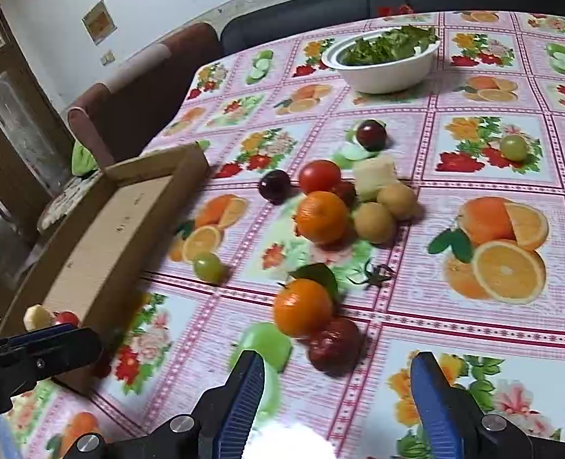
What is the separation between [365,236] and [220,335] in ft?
0.383

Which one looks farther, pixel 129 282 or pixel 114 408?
pixel 129 282

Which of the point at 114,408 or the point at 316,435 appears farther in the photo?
the point at 114,408

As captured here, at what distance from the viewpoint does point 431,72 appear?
0.381 metres

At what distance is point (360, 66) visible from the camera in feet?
1.199

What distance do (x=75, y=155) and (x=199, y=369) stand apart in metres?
2.769

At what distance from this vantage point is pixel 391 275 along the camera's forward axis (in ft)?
0.642

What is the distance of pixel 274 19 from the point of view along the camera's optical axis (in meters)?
1.429

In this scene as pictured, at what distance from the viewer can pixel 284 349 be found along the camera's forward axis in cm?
18.8

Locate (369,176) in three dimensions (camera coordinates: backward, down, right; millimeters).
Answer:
(-237, -39, 62)

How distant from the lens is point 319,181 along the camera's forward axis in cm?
25.8

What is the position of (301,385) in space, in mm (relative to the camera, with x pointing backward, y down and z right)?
(-167, 84, 8)

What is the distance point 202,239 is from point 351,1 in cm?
141.9

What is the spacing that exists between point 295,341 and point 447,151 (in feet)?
0.663

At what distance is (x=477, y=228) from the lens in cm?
19.3

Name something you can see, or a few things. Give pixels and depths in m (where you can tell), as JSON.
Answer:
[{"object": "tray", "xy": [119, 245]}, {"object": "dark red fruit", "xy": [335, 345], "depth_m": 0.161}, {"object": "small green fruit", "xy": [513, 148], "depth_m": 0.215}]

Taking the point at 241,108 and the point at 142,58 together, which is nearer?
the point at 241,108

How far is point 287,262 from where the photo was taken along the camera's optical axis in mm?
239
